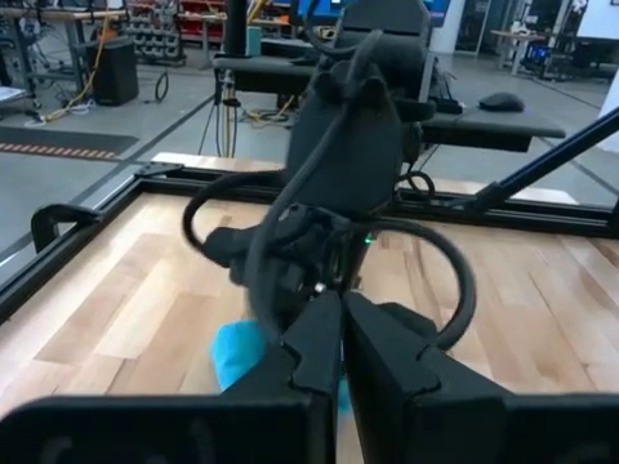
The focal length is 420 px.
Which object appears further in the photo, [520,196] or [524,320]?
[520,196]

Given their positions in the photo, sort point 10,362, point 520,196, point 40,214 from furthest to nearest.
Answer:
point 520,196 > point 40,214 > point 10,362

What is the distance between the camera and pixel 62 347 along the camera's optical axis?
0.361 m

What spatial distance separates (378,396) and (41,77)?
15.230 feet

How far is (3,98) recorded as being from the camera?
3.452 meters

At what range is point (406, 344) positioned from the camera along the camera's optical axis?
7.4cm

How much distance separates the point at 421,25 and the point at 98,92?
435.9 centimetres

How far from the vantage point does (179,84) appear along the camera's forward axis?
15.747 ft

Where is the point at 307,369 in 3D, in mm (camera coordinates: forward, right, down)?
(65, 0, 21)

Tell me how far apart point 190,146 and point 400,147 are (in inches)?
124.50

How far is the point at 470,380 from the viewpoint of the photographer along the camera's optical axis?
0.201 ft

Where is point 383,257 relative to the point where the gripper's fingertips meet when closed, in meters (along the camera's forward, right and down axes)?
(0.413, 0.084, 0.011)

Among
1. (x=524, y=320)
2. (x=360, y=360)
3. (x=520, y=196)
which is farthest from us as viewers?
(x=520, y=196)

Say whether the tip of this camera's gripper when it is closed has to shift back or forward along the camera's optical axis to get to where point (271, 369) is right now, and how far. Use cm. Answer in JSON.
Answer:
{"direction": "back", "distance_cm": 4.4}

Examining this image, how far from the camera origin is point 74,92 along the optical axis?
4006 millimetres

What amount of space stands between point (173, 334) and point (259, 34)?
78.8 centimetres

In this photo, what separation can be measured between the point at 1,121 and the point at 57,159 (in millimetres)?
1106

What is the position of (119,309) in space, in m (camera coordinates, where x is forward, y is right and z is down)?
(0.407, -0.188, 0.077)

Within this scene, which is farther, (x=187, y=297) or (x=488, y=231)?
(x=488, y=231)

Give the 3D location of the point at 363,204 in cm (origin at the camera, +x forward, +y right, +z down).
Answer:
(21.9, 2.8, -1.4)

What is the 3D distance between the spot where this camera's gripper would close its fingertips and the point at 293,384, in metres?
0.051

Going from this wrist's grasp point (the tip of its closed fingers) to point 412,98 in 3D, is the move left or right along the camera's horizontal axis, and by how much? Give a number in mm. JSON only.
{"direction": "right", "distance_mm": 59}

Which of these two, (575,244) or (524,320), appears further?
(575,244)

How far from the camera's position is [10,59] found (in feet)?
12.627

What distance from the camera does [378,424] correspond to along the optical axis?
0.073 meters

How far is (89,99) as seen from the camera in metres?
3.971

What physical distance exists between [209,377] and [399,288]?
23.1 cm
